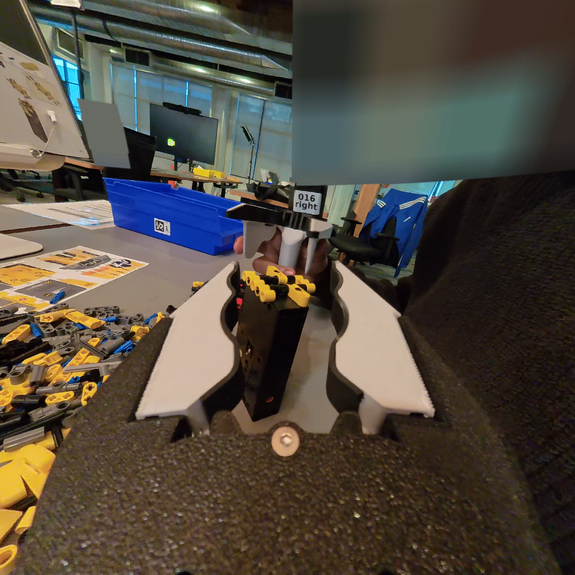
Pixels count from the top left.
**What distance is the spot at (215, 536) from the camera at in centimetres? Just the number.**
4.0

**Less than 25cm between the lens and the spot at (574, 570)?**
yes

**Please report how much more distance separates the camera from the spot at (559, 226) than from the spot at (453, 409). Measure in centimetres. Just the number.**
8.7

**In three-dimensional space, how far apart are the spot at (79, 22) and the spot at (215, 536) in centimetres? Just the number.**
764.9

**Going by depth from the camera, is the spot at (263, 36) the nearer one relative to the spot at (362, 398)?**
no

